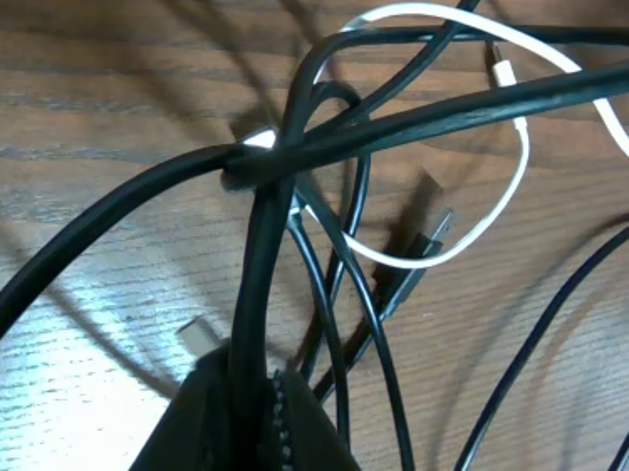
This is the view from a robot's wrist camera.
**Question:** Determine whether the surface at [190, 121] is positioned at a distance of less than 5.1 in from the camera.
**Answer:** No

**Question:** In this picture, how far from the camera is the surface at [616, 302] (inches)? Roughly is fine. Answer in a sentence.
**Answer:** Along the camera's viewing axis, the surface at [616, 302] is 11 in out.

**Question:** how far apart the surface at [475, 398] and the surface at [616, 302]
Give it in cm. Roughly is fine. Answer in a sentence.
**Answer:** Measured point to point, the surface at [475, 398] and the surface at [616, 302] are 9 cm apart.

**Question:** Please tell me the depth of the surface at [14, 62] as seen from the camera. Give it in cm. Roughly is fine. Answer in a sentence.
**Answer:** From the viewpoint of this photo, the surface at [14, 62] is 14 cm away.

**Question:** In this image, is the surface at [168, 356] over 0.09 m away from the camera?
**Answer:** Yes

